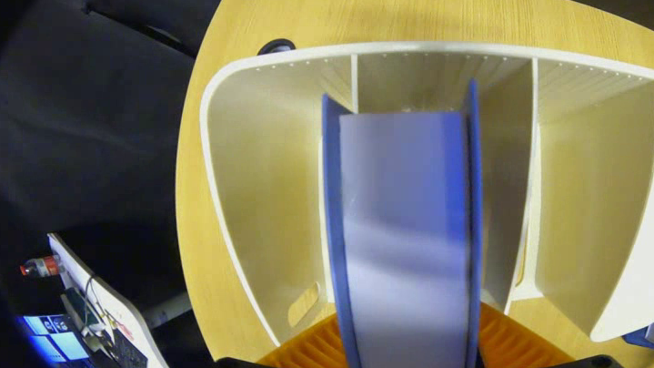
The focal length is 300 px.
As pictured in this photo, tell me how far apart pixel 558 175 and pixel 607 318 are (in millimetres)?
154

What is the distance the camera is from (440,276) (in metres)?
0.079

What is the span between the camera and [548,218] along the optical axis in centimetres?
21.7

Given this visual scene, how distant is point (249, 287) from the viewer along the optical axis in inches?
6.43

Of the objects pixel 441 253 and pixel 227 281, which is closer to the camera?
pixel 441 253

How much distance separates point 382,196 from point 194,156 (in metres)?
0.326

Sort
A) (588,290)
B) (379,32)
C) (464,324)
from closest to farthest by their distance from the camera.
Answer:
(464,324), (588,290), (379,32)

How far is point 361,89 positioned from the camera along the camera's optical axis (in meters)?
0.125

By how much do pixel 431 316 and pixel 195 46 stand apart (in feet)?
2.421

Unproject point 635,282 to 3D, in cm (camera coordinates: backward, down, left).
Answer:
(-9.2, 7.7, -18.7)

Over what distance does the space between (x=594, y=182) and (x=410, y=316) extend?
176 millimetres

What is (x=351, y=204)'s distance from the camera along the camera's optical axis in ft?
0.290

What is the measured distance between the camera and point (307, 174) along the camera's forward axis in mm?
261

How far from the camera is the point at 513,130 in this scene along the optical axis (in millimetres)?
117

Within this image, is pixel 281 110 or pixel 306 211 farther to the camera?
pixel 306 211

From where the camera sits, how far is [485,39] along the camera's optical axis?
0.793 feet

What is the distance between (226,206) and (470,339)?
134 millimetres

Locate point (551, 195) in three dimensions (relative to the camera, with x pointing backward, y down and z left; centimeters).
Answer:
(-21.3, 1.3, -21.0)

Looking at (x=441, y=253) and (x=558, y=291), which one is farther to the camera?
(x=558, y=291)

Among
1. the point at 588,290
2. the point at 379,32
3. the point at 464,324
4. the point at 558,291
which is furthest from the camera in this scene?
the point at 379,32

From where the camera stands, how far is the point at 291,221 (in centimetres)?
23.0

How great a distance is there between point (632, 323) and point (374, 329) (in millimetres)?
220

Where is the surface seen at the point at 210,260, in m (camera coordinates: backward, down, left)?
(-0.348, 0.108, 0.159)
